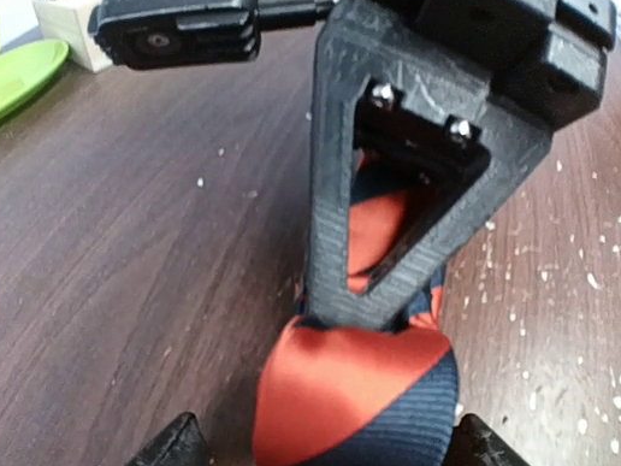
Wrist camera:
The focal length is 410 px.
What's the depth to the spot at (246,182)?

16.7 centimeters

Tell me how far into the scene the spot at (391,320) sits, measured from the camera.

9.9 centimeters

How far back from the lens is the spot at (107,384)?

10.9 centimeters

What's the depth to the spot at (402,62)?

9.0 centimeters

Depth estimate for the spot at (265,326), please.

12.2 centimeters

